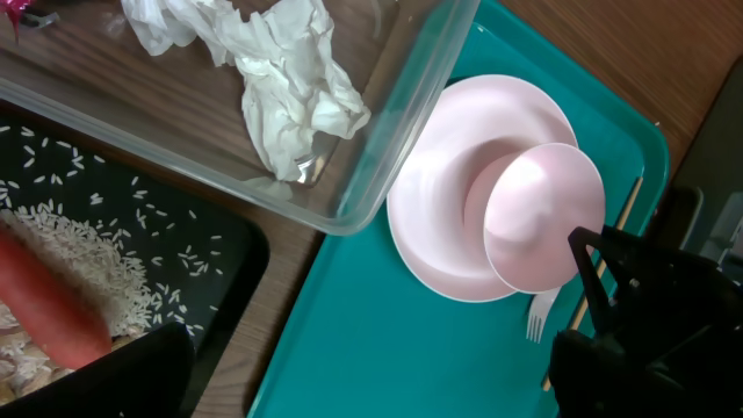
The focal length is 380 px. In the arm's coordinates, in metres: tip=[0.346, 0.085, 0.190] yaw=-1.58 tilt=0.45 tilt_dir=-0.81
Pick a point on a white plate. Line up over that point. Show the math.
White plate: at (430, 221)
Where the gripper would land: (284, 216)
Error right in the picture ≈ 0.118 m
Error up in the picture ≈ -0.008 m
Picture right, in the arm's axes = (cos(yaw), sin(yaw)) = (cos(-1.58), sin(-1.58)) = (-0.009, -1.000)
Picture up, in the arm's axes = (-sin(yaw), cos(yaw)) = (1.000, -0.009)
Move = error right × picture right + error up × picture up = 0.118 × (-0.009, -1.000) + (-0.008) × (1.000, -0.009) = (-0.009, -0.118) m
New position = tip + move = (0.346, 0.085) + (-0.009, -0.118) = (0.337, -0.033) m
Distance to move = √((-0.009)² + (-0.118)²) = 0.118 m
Lined up before moving (within 0.02 m)? 0.118 ≥ 0.02, so no
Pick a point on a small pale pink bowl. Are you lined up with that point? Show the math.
Small pale pink bowl: at (540, 215)
Where the gripper would land: (284, 216)
Error right in the picture ≈ 0.229 m
Error up in the picture ≈ -0.007 m
Picture right, in the arm's axes = (cos(yaw), sin(yaw)) = (cos(-1.58), sin(-1.58)) = (-0.009, -1.000)
Picture up, in the arm's axes = (-sin(yaw), cos(yaw)) = (1.000, -0.009)
Move = error right × picture right + error up × picture up = 0.229 × (-0.009, -1.000) + (-0.007) × (1.000, -0.009) = (-0.009, -0.229) m
New position = tip + move = (0.346, 0.085) + (-0.009, -0.229) = (0.337, -0.144) m
Distance to move = √((-0.009)² + (-0.229)²) = 0.229 m
Lined up (within 0.02 m)? 0.229 ≥ 0.02, so no
